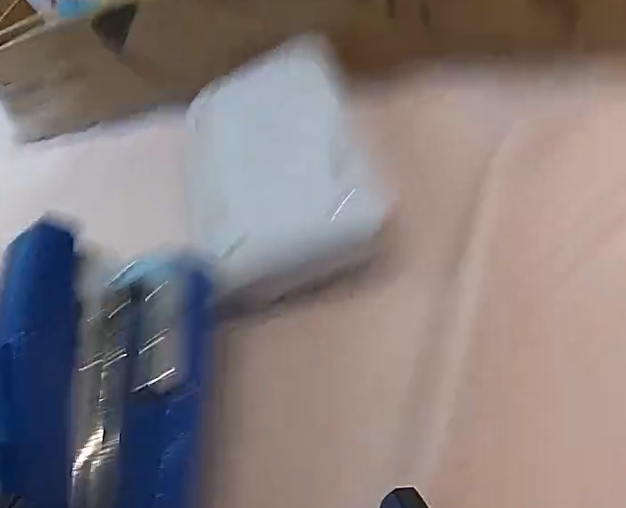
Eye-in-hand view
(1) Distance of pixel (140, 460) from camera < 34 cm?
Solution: Yes
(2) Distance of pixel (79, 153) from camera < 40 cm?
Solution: Yes
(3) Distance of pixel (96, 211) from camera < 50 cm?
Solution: Yes
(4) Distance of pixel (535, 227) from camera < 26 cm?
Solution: Yes
